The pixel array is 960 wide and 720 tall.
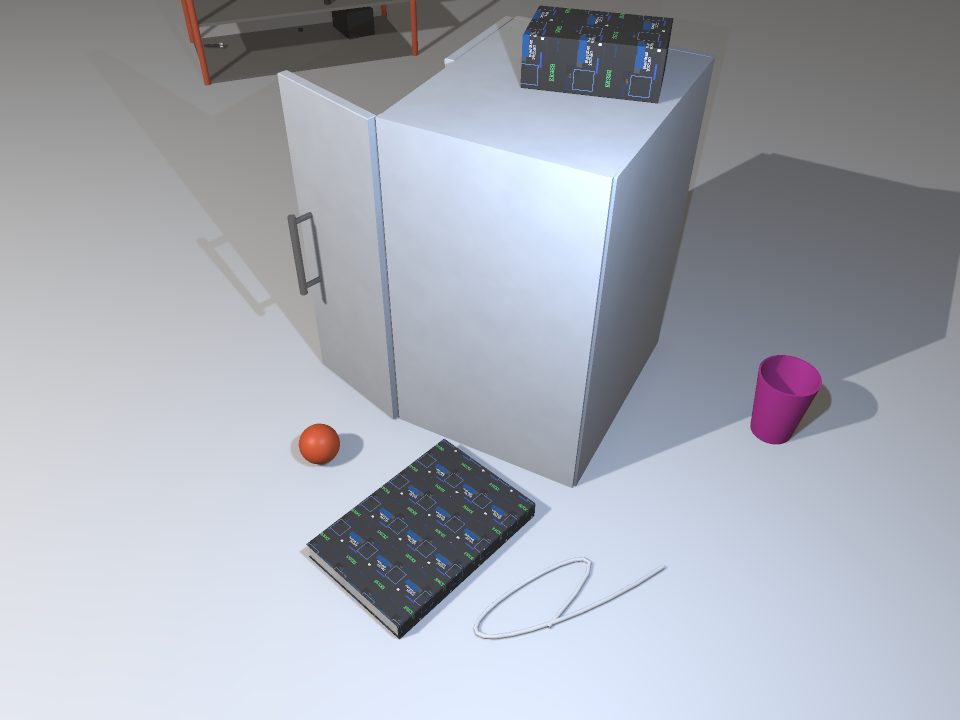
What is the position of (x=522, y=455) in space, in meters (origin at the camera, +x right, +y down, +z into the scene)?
(0.059, 0.132, 1.151)

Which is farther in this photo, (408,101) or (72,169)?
(72,169)

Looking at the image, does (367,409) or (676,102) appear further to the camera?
(367,409)

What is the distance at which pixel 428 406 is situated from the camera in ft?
3.892

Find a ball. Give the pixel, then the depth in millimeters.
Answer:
(319,443), 1133 millimeters

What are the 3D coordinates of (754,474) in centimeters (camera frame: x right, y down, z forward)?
(38.4, 16.0, 116.4)

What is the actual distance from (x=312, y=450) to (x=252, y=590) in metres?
0.203

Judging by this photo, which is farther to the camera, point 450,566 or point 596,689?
point 450,566

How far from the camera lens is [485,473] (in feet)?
3.693

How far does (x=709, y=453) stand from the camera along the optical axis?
119.2 cm

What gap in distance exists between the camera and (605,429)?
3.954ft

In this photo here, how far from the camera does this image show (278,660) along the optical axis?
3.120 feet

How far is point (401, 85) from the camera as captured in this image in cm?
211.1

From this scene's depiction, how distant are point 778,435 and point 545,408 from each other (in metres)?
0.366

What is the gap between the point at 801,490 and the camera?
1143 mm

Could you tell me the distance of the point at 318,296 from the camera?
121.7 centimetres

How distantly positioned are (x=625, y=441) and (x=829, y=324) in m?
0.469

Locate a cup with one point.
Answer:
(780, 407)

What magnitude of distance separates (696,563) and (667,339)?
0.439 m
